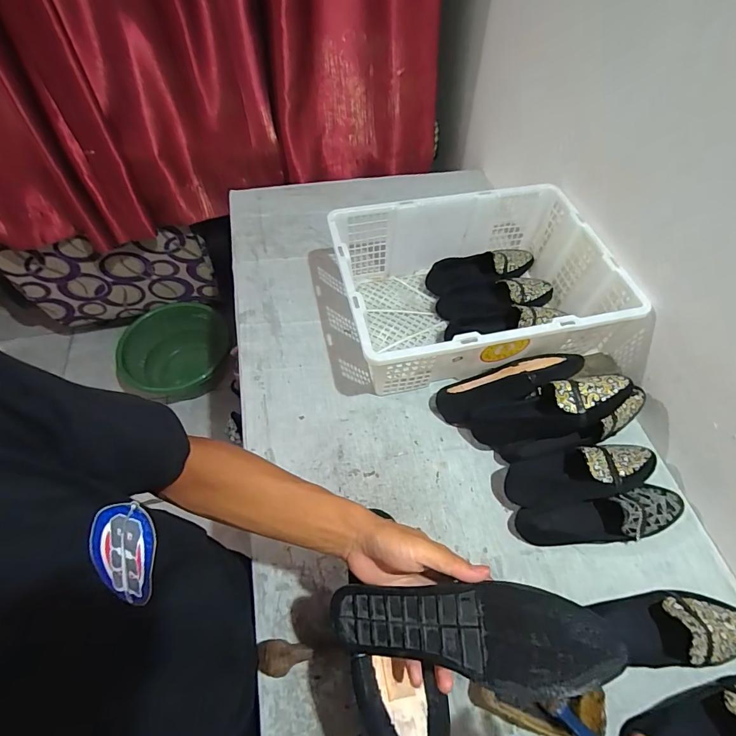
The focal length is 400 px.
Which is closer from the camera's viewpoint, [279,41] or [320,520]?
[320,520]

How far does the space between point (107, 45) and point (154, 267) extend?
0.60m

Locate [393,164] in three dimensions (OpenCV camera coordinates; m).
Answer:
(0.081, -0.644, 1.278)

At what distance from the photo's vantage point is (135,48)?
0.90 m

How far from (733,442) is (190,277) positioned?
1498 mm

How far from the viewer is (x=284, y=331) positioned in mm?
798

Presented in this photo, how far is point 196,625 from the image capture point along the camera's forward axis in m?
0.31

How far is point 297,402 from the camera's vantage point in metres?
0.72

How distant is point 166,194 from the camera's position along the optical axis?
1148 mm

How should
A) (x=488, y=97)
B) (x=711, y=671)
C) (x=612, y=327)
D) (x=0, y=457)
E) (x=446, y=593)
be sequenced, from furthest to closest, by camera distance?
(x=488, y=97) → (x=612, y=327) → (x=711, y=671) → (x=446, y=593) → (x=0, y=457)

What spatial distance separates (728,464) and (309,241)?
865 millimetres

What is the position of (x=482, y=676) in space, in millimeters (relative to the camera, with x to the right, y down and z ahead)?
(90, 243, 318)

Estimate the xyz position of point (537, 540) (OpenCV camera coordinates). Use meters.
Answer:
(0.253, 0.257, 0.603)

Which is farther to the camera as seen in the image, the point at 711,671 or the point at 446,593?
the point at 711,671

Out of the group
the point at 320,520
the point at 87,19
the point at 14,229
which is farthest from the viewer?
the point at 14,229

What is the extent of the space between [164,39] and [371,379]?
0.96 m

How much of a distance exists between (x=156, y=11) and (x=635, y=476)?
1.34 metres

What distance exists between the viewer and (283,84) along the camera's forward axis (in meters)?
0.92

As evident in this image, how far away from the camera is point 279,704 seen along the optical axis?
494 millimetres

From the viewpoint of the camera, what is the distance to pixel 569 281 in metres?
0.82

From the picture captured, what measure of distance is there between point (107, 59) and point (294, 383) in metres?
0.92

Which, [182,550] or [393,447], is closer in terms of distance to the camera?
[182,550]

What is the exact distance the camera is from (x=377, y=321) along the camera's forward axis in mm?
826
